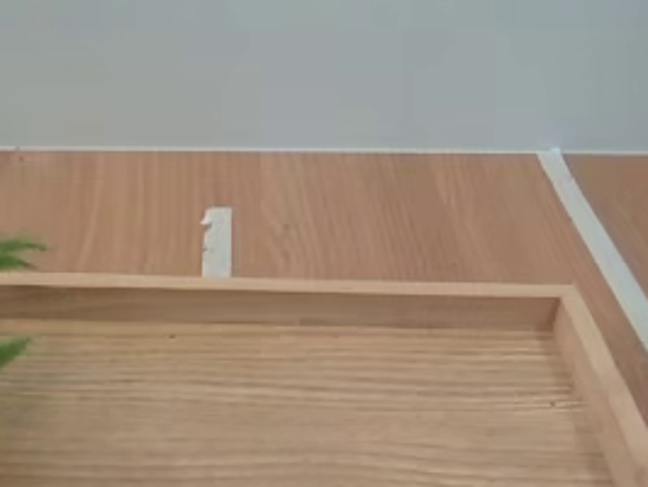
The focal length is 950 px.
**the depth at point x=188, y=174? Reply in plain English.**
Point x=188, y=174 appears at a camera distance of 18.1 in.

**Next: point x=369, y=276 or point x=517, y=110, which is closer to the camera? Reply in plain English.**
Of the two, point x=369, y=276 and point x=517, y=110, the one nearest the camera is point x=369, y=276.

**Which one's further back, point x=641, y=237 or point x=405, y=312? Reply in plain English.**
Between point x=641, y=237 and point x=405, y=312, the object deeper in the scene is point x=641, y=237.

**Can you tell how far point x=286, y=456 is from the camera? Reply in plain English.**
Point x=286, y=456 appears at a camera distance of 11.4 in.

**does point x=28, y=234 exceed 11 in in distance from the camera
Reply YES or NO.**
YES

